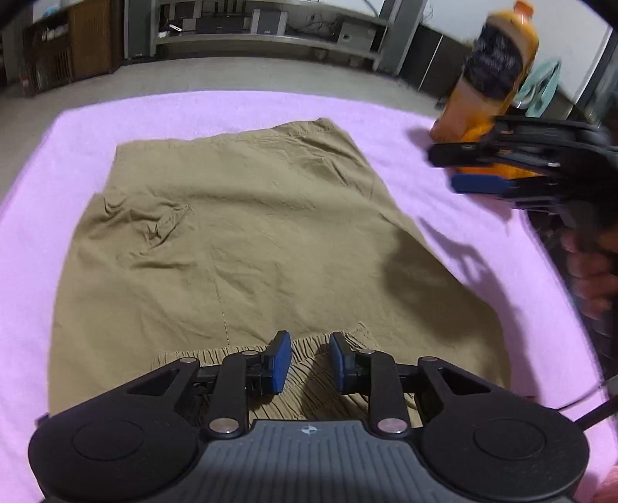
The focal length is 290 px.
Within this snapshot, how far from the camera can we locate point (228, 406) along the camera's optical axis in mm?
68

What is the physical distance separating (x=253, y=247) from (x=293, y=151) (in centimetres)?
12.9

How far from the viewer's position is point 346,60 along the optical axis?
5.787 ft

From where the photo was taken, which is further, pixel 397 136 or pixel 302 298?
pixel 397 136

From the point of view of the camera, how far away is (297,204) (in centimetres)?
21.7

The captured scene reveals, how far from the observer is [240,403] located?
6.9cm

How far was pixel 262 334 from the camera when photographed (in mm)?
157

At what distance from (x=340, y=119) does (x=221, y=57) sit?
180.7 cm

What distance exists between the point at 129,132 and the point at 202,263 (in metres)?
0.22

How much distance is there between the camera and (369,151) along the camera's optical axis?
1.017ft

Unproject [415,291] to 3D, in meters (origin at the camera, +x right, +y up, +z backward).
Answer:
(0.073, -0.012, -0.192)

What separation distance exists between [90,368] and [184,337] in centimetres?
6.1

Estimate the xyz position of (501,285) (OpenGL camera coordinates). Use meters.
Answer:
(0.186, -0.011, -0.237)

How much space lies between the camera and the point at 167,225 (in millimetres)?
179

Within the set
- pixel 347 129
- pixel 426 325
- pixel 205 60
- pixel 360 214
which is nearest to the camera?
pixel 426 325

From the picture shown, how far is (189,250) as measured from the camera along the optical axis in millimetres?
174

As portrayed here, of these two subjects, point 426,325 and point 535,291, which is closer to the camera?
point 426,325

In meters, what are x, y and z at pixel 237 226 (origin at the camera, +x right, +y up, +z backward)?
(-0.051, 0.033, -0.194)

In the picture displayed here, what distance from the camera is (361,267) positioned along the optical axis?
0.20m

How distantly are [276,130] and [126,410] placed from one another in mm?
294

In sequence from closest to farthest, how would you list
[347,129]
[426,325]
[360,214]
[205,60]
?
[426,325], [360,214], [347,129], [205,60]

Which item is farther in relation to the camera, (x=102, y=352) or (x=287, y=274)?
(x=287, y=274)

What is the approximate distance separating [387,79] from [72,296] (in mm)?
2389
